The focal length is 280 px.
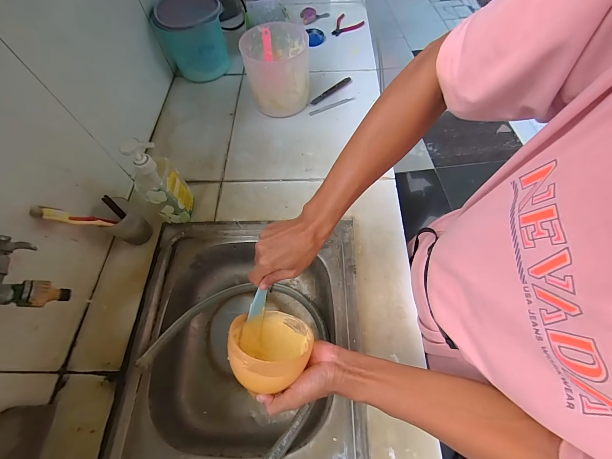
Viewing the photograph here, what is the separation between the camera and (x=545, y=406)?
0.775 ft

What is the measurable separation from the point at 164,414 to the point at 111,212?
38.6cm

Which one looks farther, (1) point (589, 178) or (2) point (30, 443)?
(2) point (30, 443)

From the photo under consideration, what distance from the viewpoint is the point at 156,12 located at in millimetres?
683

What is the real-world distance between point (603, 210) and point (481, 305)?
0.160 m

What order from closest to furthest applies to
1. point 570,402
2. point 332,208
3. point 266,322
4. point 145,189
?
point 570,402, point 332,208, point 266,322, point 145,189

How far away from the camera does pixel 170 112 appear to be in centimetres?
79.3

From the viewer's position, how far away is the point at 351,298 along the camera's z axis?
0.509m

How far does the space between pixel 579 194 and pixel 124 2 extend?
3.123 ft

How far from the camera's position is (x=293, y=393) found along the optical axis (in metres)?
0.346

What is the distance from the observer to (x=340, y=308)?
50.7 centimetres

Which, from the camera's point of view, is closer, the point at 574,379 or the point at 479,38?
the point at 574,379

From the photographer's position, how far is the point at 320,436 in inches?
16.54

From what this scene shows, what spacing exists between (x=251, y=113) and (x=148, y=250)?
43.2 centimetres

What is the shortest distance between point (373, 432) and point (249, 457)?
0.189m

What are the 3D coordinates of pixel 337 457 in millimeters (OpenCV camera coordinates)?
(46, 335, 405)

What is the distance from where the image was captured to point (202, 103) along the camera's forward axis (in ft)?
2.612

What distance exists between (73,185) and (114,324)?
0.856 feet

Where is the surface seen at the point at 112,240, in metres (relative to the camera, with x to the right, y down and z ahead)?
(-0.399, 0.023, 0.570)

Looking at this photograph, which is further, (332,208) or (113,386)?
(113,386)

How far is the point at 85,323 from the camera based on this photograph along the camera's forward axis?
508 millimetres

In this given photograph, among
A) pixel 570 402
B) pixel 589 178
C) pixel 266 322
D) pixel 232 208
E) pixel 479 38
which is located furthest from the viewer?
pixel 232 208

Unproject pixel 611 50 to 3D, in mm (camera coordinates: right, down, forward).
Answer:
(206, -121, 187)
